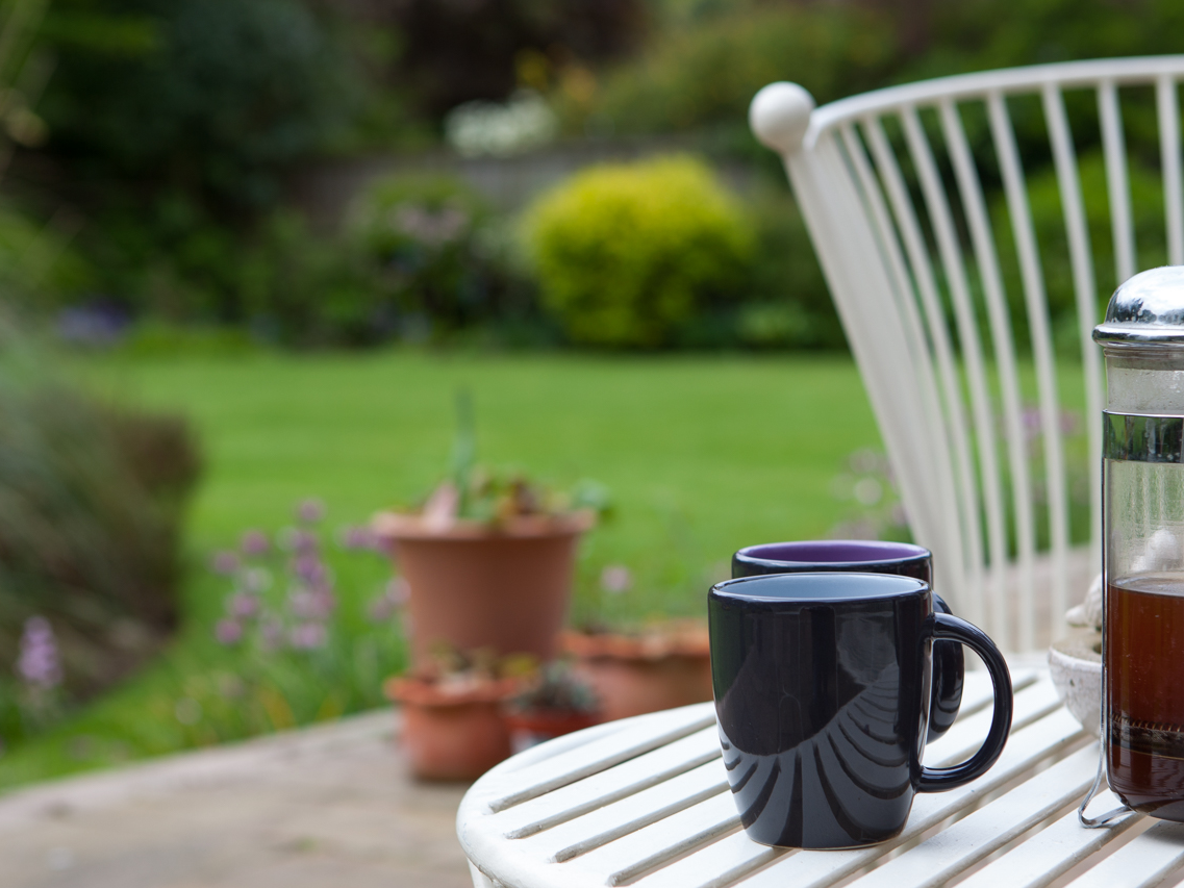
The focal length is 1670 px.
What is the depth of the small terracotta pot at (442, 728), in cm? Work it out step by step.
Opposite edges: (385, 684), (515, 684)
True span ≈ 22.3 cm
Span in the image = 515 - 385 = 130 px
Distance from the camera = focal length × true span / span in the image = 1670 × 22.3 / 130 = 286.5 cm
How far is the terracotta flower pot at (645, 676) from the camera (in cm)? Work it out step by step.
Opposite edges: (561, 649), (708, 635)
True span ≈ 27.5 cm
Span in the image = √((708 - 561)² + (649 - 635)²) = 148 px
Distance from the camera = focal length × true span / span in the image = 1670 × 27.5 / 148 = 310.3 cm
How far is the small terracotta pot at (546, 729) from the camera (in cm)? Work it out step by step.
Opposite edges: (510, 746), (596, 715)
True span ≈ 15.9 cm
Span in the image = √((596 - 510)² + (746 - 715)²) = 91 px
Distance from the camera = focal length × true span / span in the image = 1670 × 15.9 / 91 = 291.8 cm
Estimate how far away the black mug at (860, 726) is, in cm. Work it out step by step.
Opposite edges: (716, 709), (1012, 709)
True span ≈ 13.6 cm
Span in the image = 1012 - 716 = 296 px
Distance from the camera = focal length × true span / span in the image = 1670 × 13.6 / 296 = 76.7 cm
